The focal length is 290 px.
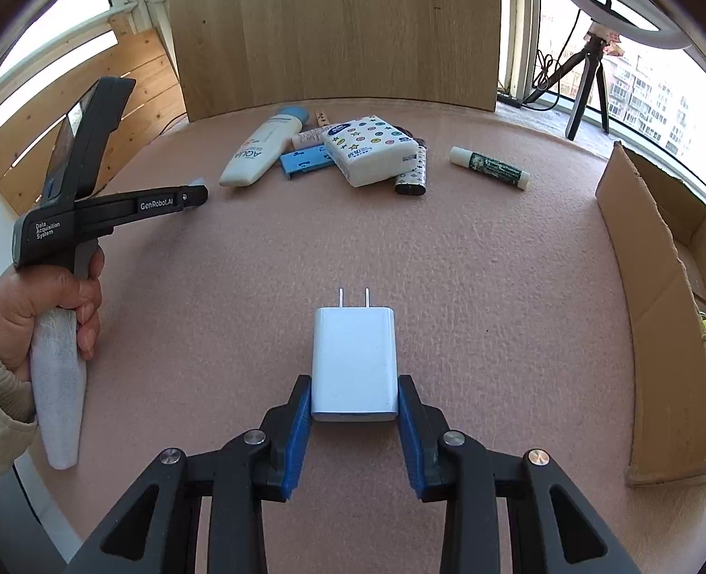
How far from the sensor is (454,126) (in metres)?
0.274

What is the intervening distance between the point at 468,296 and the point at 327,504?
0.411 feet

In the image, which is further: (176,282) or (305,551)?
(176,282)

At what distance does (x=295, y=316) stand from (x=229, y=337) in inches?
1.59

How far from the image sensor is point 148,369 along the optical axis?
0.142 metres

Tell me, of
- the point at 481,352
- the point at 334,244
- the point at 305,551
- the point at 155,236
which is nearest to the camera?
the point at 305,551

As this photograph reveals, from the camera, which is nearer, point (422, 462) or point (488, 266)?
point (422, 462)

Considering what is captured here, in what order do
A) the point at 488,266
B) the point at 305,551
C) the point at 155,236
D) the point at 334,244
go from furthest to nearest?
the point at 155,236 > the point at 334,244 > the point at 488,266 > the point at 305,551

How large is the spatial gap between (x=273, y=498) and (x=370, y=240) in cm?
15.0

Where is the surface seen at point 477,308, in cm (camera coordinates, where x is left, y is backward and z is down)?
(-6.6, -14.3, 1.1)

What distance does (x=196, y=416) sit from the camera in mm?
123

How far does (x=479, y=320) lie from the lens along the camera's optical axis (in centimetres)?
13.8

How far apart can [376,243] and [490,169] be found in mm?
124

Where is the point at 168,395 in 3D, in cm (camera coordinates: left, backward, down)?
(10.6, -13.0, 6.0)

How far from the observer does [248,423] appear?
120 mm

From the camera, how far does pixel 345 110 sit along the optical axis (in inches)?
12.79

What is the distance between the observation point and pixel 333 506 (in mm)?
95

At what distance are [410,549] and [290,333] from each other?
12.1 cm

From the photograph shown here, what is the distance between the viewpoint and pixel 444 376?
124mm

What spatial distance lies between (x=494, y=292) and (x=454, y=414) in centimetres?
7.2

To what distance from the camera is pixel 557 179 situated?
8.21 inches

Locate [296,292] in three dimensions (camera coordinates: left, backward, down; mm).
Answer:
(32, -161, 3)

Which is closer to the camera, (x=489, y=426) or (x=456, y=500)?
(x=456, y=500)
